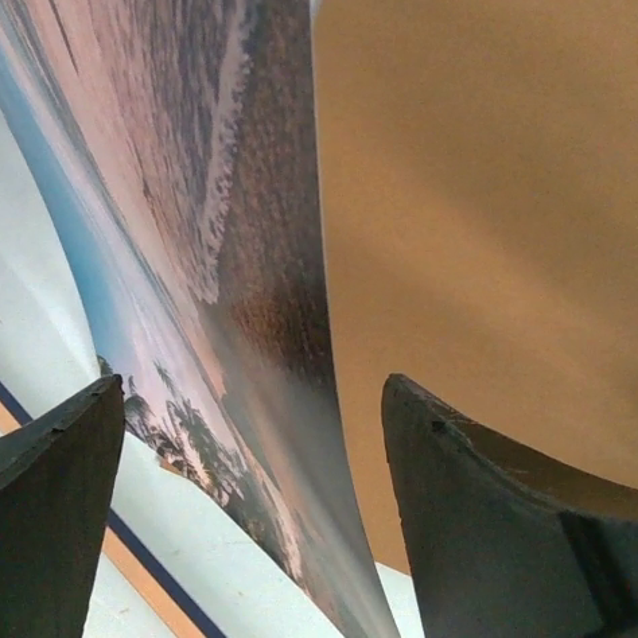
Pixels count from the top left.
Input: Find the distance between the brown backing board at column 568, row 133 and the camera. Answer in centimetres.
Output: 35.0 centimeters
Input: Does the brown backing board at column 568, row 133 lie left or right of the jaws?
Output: right
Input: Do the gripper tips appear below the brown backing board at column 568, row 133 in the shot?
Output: yes
